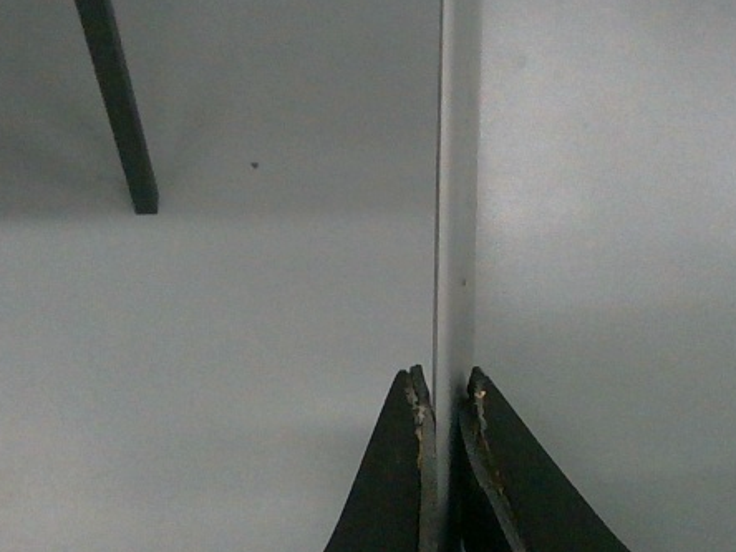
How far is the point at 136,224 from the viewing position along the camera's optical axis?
101.0 centimetres

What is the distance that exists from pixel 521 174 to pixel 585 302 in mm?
23

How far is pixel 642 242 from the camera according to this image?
11.0 cm

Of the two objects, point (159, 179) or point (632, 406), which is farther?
point (159, 179)

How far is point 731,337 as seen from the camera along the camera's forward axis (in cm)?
10.9

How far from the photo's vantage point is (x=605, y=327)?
0.108 m

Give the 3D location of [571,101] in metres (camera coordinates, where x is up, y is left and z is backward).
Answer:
(0.030, -0.035, -0.113)

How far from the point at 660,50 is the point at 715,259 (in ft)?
0.124

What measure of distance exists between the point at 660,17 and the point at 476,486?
0.088 m

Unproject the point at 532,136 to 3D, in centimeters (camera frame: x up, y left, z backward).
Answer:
(2.4, -2.8, -11.1)

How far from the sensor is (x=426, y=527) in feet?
0.226

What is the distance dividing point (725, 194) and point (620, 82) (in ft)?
0.086

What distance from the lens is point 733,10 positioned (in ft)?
0.381

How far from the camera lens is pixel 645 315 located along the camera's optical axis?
4.27 inches

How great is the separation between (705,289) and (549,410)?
3.3cm

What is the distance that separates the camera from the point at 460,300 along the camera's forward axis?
0.343 ft

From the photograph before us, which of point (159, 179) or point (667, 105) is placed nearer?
point (667, 105)

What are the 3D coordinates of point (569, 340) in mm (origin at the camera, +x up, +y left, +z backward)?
(-10, -32, -107)

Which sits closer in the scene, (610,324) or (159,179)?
(610,324)

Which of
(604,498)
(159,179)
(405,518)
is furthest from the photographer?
(159,179)

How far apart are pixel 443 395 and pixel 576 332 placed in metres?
0.029

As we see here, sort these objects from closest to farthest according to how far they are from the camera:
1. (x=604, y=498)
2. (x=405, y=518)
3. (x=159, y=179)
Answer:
(x=405, y=518), (x=604, y=498), (x=159, y=179)

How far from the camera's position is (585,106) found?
0.113 metres
